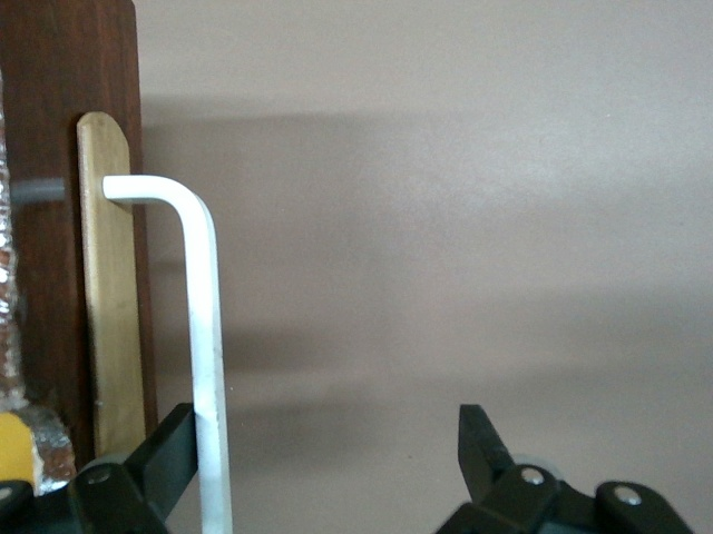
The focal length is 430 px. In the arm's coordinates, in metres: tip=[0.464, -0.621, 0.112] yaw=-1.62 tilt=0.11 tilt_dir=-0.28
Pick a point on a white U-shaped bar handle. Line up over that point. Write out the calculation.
White U-shaped bar handle: at (132, 189)
Going straight down, the gripper lands at: (340, 369)
Gap right in the image ≈ -0.062 m
Gap up in the image ≈ 0.090 m
Image right, in the arm's axes = (cos(yaw), sin(yaw)) = (cos(-1.62), sin(-1.62)) = (-0.049, -0.999)
Image up, in the arm's axes = (-sin(yaw), cos(yaw)) = (0.999, -0.049)
Move = gap right × image right + gap up × image up = -0.062 × (-0.049, -0.999) + 0.090 × (0.999, -0.049) = (0.093, 0.058) m
New position = tip + move = (0.464, -0.621) + (0.093, 0.058) = (0.557, -0.563) m
Distance to move = √(0.093² + 0.058²) = 0.110 m
Lined up already (within 0.02 m)? 0.110 ≥ 0.02, so no
